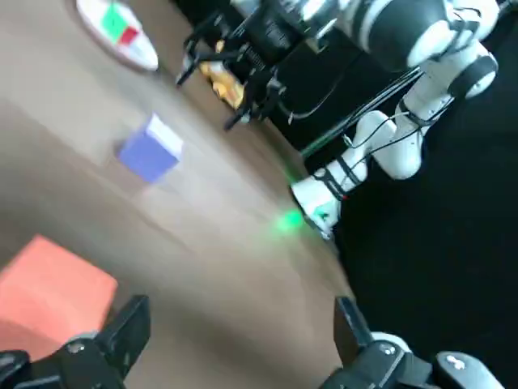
Input: Pushing the orange block at (57, 297) leftward: does that bring it nearer the image centre?
Output: No
Input: Would the purple block at (151, 151) need a longer hook than the orange block at (57, 297) to pull it in to the camera?
Output: Yes
Input: Sliding the camera sideways to get the orange block at (57, 297) out of the shot quickest, which way should it move, left or right?
Output: Right
Input: If the screen darkens row by row starting at the top, which of the purple block at (151, 151) or the orange block at (57, 297) goes dark first?
Output: The purple block
Input: In a coordinate system for this image where y increases upward, would the purple block at (151, 151) get a higher y value than the orange block at (57, 297)?
Output: Yes
